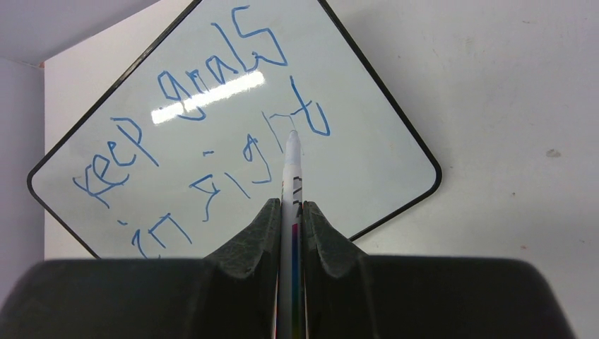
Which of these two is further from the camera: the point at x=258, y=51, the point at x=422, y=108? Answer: point at x=422, y=108
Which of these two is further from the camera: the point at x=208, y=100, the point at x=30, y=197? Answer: point at x=30, y=197
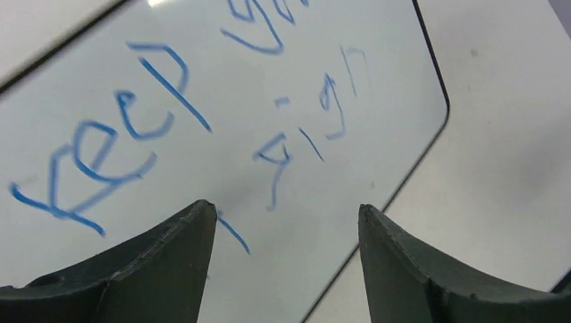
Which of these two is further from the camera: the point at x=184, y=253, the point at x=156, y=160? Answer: point at x=156, y=160
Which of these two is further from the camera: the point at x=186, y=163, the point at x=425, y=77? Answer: point at x=425, y=77
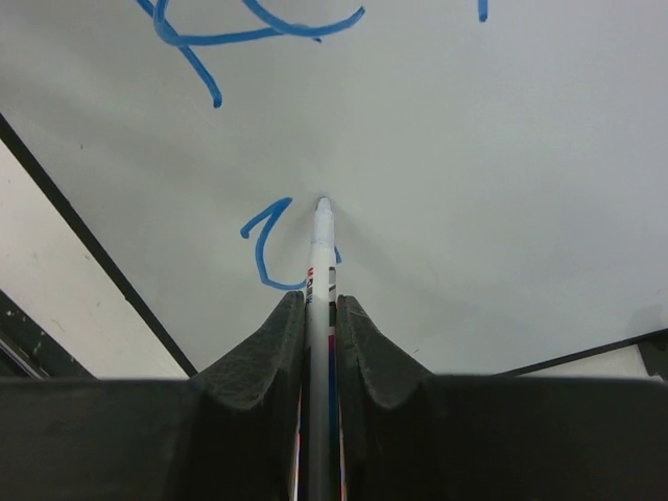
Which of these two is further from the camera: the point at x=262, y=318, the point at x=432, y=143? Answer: point at x=262, y=318
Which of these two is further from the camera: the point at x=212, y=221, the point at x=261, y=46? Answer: point at x=212, y=221
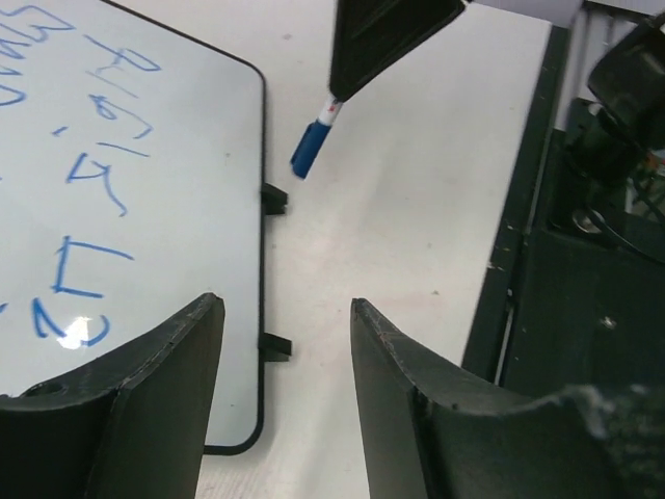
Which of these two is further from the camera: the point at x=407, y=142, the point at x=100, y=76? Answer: point at x=407, y=142
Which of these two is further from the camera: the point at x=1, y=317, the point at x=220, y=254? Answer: point at x=220, y=254
